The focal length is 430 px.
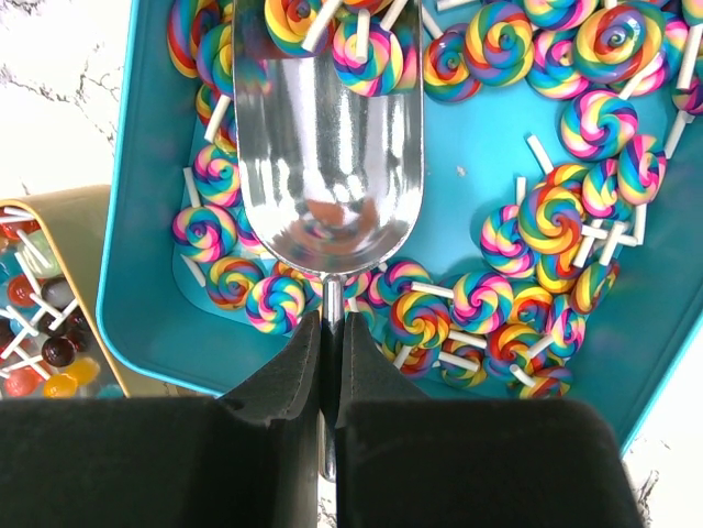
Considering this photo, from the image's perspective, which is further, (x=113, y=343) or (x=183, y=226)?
(x=183, y=226)

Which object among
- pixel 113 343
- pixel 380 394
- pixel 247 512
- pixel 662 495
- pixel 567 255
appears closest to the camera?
pixel 247 512

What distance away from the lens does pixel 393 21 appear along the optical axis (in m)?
0.13

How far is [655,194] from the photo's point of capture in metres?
0.16

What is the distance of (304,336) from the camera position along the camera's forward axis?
11.8cm

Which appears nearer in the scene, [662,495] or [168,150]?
[168,150]

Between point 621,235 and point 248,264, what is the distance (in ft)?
0.48

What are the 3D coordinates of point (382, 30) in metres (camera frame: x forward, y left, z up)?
(0.130, -0.009, 0.071)

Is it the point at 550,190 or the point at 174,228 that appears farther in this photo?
the point at 174,228

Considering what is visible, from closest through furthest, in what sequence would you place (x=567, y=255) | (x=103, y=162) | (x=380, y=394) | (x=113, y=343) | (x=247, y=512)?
(x=247, y=512)
(x=380, y=394)
(x=113, y=343)
(x=567, y=255)
(x=103, y=162)

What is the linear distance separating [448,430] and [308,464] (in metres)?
0.04

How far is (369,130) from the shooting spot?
0.14 metres

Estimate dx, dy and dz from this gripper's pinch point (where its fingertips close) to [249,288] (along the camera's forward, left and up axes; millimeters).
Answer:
(37, 39, 10)

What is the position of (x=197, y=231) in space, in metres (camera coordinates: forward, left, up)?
(0.182, 0.067, 0.015)

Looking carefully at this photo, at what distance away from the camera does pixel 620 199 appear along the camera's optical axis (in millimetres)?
160

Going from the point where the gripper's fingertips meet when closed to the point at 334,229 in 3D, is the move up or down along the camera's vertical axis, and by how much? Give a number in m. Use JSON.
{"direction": "up", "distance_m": 0.031}

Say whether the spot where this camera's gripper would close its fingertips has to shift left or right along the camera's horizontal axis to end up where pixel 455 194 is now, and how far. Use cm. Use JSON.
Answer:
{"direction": "right", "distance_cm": 4.7}

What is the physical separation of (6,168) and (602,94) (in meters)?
0.25

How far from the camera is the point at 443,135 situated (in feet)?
0.56

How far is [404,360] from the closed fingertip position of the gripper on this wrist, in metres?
0.05

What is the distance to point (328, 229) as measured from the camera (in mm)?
137

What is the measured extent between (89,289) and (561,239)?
0.17 metres

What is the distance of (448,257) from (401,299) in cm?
2.8

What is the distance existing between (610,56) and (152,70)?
149 millimetres

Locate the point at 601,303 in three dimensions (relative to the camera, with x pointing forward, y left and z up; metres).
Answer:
(0.173, -0.100, -0.015)

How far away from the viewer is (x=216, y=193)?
0.18 m

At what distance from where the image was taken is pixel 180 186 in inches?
7.00
